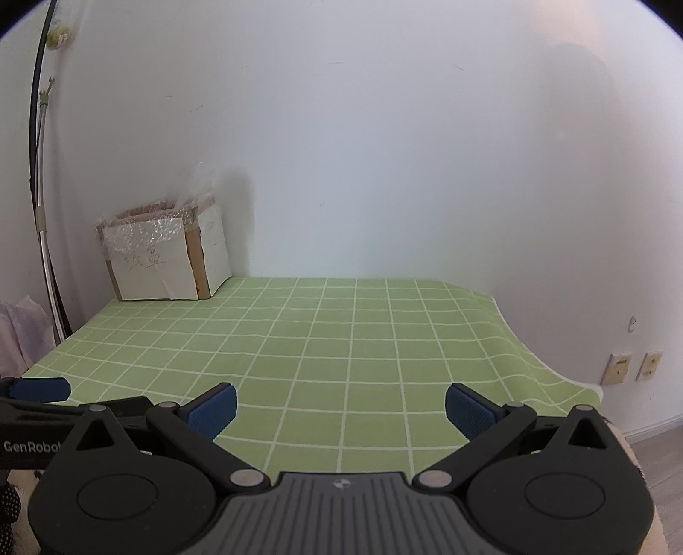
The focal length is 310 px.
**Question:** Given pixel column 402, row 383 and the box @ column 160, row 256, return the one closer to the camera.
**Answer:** Pixel column 402, row 383

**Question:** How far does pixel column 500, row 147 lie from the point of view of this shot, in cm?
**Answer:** 46.4 centimeters

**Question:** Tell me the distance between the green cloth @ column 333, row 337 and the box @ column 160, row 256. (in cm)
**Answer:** 31.1 centimeters

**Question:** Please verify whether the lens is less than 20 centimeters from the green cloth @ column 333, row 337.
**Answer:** No

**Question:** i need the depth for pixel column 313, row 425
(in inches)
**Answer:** 9.6 inches

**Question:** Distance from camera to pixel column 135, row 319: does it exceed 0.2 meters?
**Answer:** Yes

